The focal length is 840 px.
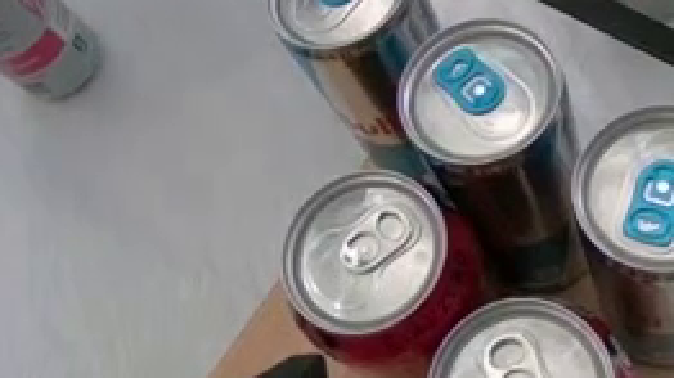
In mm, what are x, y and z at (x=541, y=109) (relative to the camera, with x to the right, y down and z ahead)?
(61, -24, 249)

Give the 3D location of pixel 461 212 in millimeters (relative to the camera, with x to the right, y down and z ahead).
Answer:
(41, 8, 277)

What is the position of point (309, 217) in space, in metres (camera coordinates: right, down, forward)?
(-0.008, 0.009, 0.274)

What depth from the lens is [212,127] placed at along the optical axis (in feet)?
1.714

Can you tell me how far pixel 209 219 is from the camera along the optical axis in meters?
0.496

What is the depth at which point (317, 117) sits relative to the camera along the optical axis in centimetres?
50.0

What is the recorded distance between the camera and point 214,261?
0.484m

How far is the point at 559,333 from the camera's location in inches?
9.09

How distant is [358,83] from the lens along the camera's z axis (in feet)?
0.954

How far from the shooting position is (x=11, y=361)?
505 millimetres

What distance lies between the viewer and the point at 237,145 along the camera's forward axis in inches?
20.10

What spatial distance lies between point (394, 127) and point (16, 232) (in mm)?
316

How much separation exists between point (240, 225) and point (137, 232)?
0.207ft

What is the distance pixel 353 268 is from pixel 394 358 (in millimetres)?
30

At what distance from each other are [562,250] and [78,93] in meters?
0.365

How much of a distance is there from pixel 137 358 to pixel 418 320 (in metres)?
0.267

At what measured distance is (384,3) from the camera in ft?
0.928

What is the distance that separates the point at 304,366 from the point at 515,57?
18.0 cm
